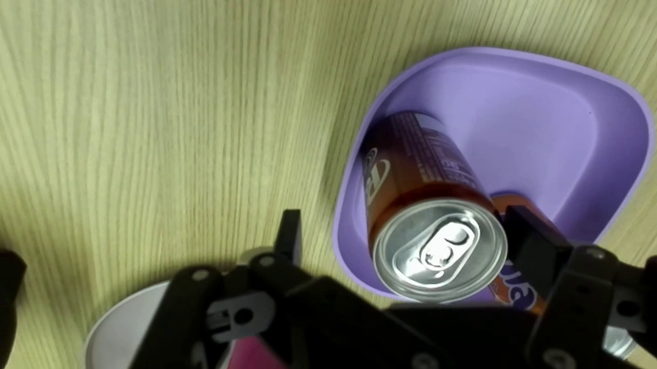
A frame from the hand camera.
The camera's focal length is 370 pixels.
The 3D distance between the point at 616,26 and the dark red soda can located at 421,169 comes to 6.4 inches.
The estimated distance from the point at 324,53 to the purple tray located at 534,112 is 5.5 inches.
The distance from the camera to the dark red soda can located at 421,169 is 6.4 inches.
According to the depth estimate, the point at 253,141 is 9.5 inches from the camera.
